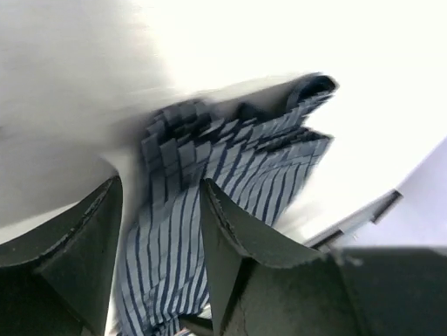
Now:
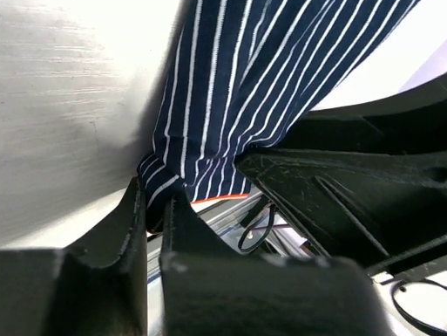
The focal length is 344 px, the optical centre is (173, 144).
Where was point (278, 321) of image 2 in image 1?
on the gripper
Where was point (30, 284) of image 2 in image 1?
on the gripper
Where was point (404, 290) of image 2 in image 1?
out of view
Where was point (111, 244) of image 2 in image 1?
on the gripper
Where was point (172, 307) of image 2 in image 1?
on the gripper
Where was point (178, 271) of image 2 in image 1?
on the gripper
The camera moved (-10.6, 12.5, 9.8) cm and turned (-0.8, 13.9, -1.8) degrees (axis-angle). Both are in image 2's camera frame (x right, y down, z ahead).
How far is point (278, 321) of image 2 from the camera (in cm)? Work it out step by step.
In image 1: it moves with the camera, so can't triangulate
Depth ≈ 3.0 cm
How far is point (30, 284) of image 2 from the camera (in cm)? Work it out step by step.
In image 1: it moves with the camera, so can't triangulate
Depth ≈ 3.2 cm
